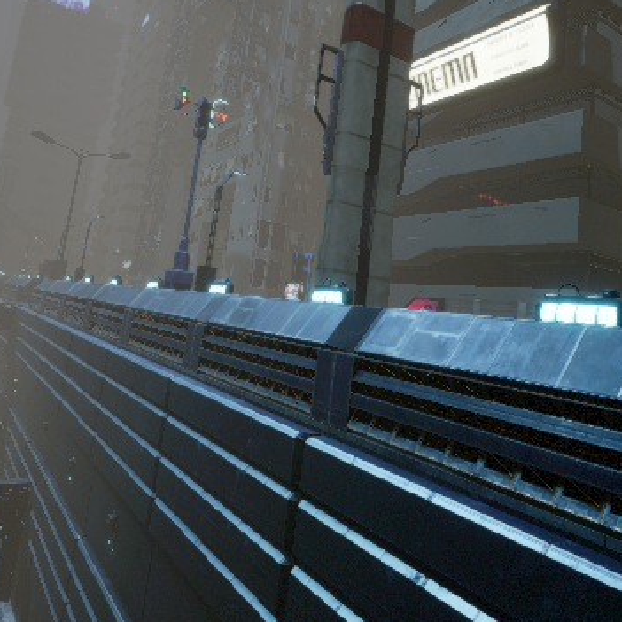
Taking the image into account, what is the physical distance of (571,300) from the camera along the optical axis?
8102 millimetres

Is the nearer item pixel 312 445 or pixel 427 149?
pixel 312 445

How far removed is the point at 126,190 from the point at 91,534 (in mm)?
62904

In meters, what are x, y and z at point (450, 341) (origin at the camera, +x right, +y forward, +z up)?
(1.92, 8.12, -0.35)

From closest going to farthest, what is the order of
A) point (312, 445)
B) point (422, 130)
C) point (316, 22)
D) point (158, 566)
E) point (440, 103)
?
point (312, 445), point (158, 566), point (440, 103), point (422, 130), point (316, 22)

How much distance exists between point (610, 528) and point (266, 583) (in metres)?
5.70

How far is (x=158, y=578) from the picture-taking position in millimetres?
14095

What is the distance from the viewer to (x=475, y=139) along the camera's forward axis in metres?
22.0

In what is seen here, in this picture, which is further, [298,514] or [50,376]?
[50,376]

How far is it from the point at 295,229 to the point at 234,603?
37409 mm

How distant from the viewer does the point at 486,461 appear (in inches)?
285

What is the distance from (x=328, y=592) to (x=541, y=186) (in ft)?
56.3

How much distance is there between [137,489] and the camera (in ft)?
50.5

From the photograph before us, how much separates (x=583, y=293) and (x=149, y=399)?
13.7m

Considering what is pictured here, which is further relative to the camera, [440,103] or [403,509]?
[440,103]

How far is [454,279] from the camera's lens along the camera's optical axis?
79.4 feet

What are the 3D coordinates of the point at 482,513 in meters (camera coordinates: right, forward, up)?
(1.86, 6.72, -2.12)

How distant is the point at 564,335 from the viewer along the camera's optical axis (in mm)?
6939

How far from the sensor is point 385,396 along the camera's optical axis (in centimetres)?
895

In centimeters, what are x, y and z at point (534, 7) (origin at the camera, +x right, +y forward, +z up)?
(819, 1956, 1114)

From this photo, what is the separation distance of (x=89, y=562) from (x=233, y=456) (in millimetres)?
9442

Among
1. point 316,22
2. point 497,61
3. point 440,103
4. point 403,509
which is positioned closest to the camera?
point 403,509

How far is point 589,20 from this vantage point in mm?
19687
